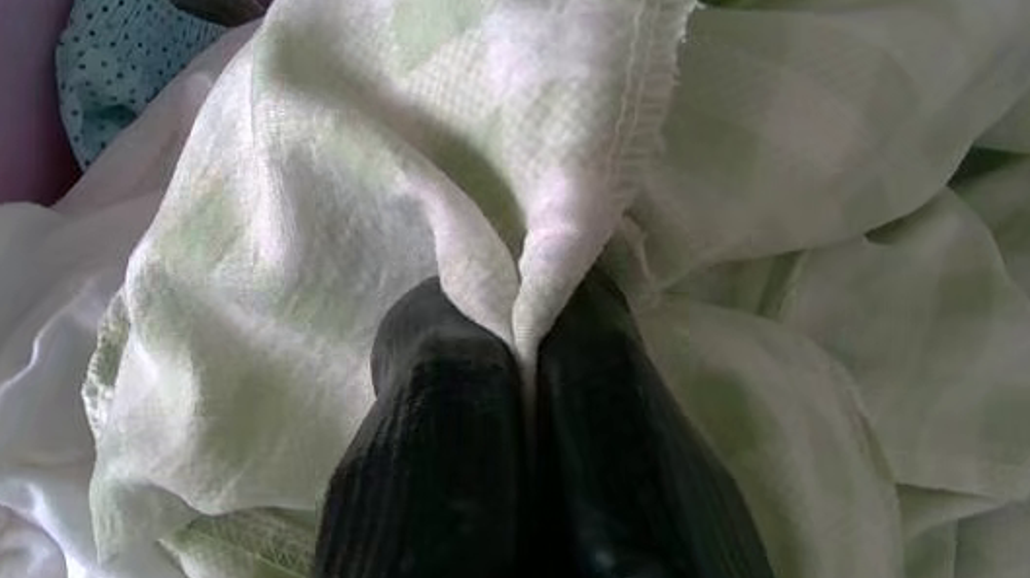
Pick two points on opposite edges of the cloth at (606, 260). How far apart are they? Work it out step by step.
Actual span: about 14.9 cm
Endpoints: (131, 260), (1003, 260)
Apparent span = 1003 - 131 = 872 px
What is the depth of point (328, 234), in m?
0.100
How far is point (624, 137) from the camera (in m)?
0.079
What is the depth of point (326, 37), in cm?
10.6
